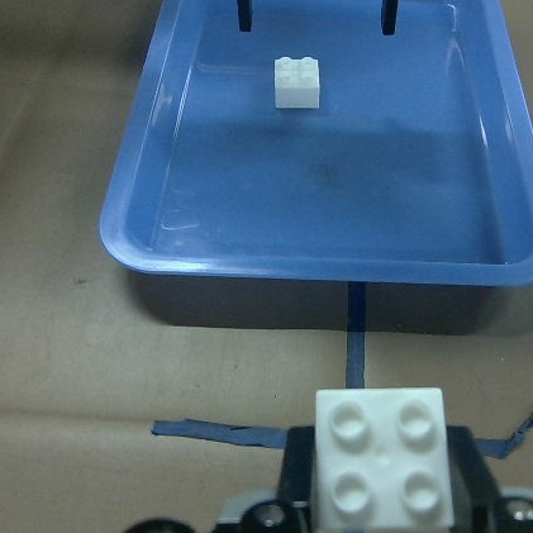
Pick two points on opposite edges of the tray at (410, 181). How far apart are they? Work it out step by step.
Actual size: about 26.4 cm
Edges: (134, 107), (530, 122)
Apparent size = sqrt((530 - 134)^2 + (122 - 107)^2) = 396 px
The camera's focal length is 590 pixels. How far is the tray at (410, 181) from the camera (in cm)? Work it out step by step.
Depth = focal length * actual size / apparent size = 590 * 26.4 / 396 = 39.3 cm
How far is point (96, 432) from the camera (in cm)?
29.3
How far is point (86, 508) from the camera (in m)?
0.27
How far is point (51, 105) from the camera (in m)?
0.42
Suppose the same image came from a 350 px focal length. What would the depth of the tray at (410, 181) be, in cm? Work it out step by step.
Depth = focal length * actual size / apparent size = 350 * 26.4 / 396 = 23.3 cm
